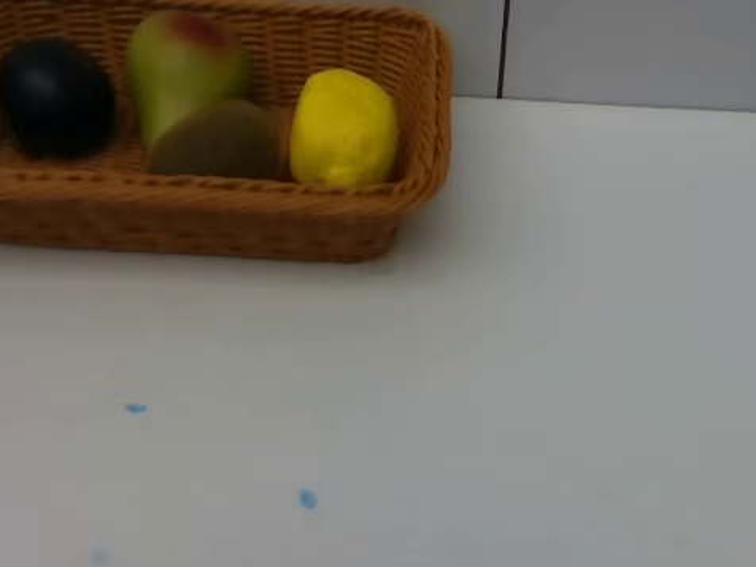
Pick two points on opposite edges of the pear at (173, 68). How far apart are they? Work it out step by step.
True span ≈ 6.6 cm
Endpoints: (132, 90), (233, 38)
Span in pixels = √((233 - 132)² + (90 - 38)²) = 114 px
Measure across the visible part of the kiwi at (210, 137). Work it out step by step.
True span ≈ 6.1 cm
Endpoints: (162, 135), (277, 141)
Span in pixels = √((277 - 162)² + (141 - 135)²) = 115 px
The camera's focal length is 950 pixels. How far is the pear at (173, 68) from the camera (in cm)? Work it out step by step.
Depth = focal length × true span / span in pixels = 950 × 6.6 / 114 = 55.0 cm
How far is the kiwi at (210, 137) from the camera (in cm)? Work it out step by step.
Depth = focal length × true span / span in pixels = 950 × 6.1 / 115 = 50.4 cm
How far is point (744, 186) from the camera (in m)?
0.63
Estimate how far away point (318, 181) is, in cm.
52.3
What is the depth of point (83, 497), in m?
0.43
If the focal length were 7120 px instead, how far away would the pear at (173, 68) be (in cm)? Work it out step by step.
Depth = focal length × true span / span in pixels = 7120 × 6.6 / 114 = 412.2 cm
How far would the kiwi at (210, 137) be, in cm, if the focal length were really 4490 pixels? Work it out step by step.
Depth = focal length × true span / span in pixels = 4490 × 6.1 / 115 = 238.2 cm
